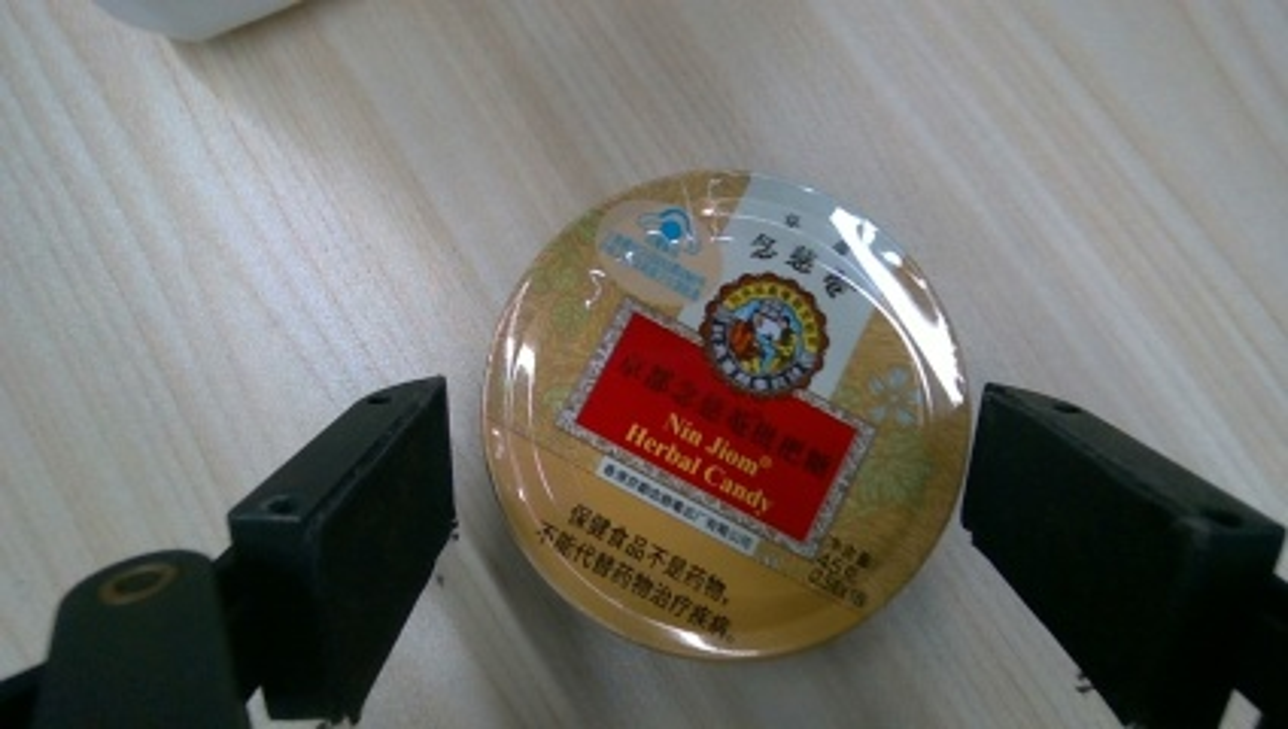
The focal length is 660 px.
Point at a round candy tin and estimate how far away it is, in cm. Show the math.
Location: (727, 408)
Edge pixels: (726, 174), (726, 657)
Span in the image = 657 - 174 = 483 px
Physical span: about 7.0 cm
Depth = focal length * physical span / span in the image = 660 * 7.0 / 483 = 9.6 cm
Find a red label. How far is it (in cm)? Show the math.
Location: (754, 448)
Edge pixels: (605, 368), (831, 487)
Span in the image = sqrt((831 - 605)^2 + (487 - 368)^2) = 255 px
Physical span: about 3.7 cm
Depth = focal length * physical span / span in the image = 660 * 3.7 / 255 = 9.6 cm
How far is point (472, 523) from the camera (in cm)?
11.6
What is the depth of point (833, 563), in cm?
9.4
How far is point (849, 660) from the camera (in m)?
0.117
